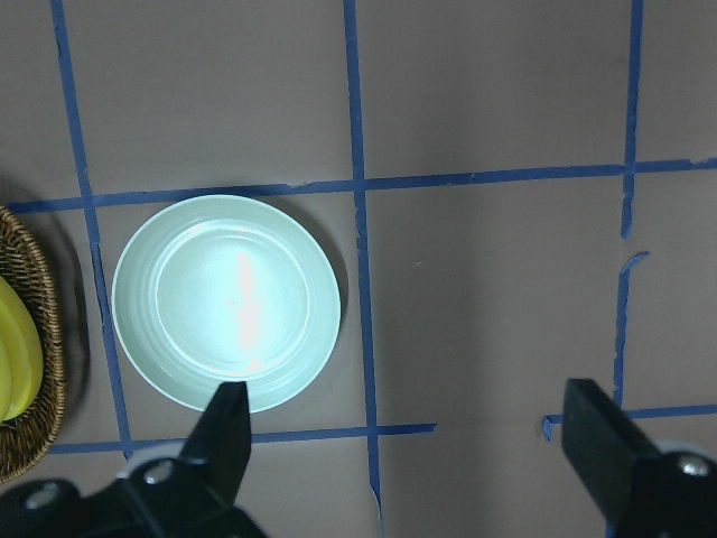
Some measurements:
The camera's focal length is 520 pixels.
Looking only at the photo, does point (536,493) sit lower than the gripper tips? yes
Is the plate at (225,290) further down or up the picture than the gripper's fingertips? up
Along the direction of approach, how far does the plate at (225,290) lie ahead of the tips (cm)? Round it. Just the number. 30
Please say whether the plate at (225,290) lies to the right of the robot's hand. no
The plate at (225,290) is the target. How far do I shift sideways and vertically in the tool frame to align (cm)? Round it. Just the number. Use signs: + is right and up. (-15, -5)
